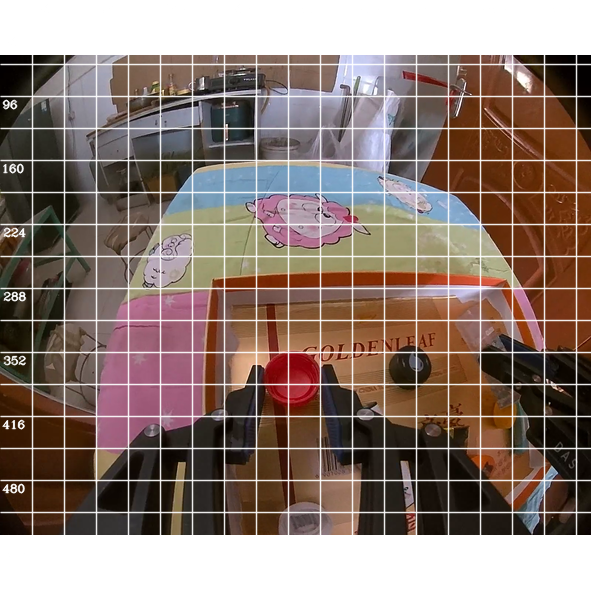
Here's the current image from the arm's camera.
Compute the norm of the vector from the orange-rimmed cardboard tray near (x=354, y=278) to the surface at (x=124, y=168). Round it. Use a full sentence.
The distance of the orange-rimmed cardboard tray near (x=354, y=278) from the surface at (x=124, y=168) is about 1.84 m.

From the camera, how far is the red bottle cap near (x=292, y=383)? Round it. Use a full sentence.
By my estimate, the red bottle cap near (x=292, y=383) is 0.12 m from the camera.

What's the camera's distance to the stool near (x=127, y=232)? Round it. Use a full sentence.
The distance between the lens and the stool near (x=127, y=232) is 0.75 m.

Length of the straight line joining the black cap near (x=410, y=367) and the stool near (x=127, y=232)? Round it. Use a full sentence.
In the real scene, the black cap near (x=410, y=367) and the stool near (x=127, y=232) are separated by 1.08 m, point to point.

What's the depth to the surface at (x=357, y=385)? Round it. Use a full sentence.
From the viewpoint of this photo, the surface at (x=357, y=385) is 0.14 m away.

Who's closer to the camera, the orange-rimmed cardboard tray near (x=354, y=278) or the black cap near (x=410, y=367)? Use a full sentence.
For the orange-rimmed cardboard tray near (x=354, y=278) versus the black cap near (x=410, y=367), closer to the camera is the black cap.

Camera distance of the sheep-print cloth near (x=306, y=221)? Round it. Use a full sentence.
The sheep-print cloth near (x=306, y=221) lies at roughly 0.23 m from the camera.

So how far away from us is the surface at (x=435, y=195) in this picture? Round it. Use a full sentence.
From the lens, the surface at (x=435, y=195) is about 0.32 m away.

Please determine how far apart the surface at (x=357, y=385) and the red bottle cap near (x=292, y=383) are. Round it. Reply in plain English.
Straight-line distance, the surface at (x=357, y=385) to the red bottle cap near (x=292, y=383): 0.05 m.

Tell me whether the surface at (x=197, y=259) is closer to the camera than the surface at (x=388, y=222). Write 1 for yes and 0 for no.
1

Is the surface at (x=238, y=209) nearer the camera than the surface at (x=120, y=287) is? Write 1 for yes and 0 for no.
1

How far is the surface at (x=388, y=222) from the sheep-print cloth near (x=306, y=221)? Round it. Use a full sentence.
Between the surface at (x=388, y=222) and the sheep-print cloth near (x=306, y=221), the distance is 0.10 m.

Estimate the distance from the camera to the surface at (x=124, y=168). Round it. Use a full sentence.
The depth of the surface at (x=124, y=168) is 1.03 m.

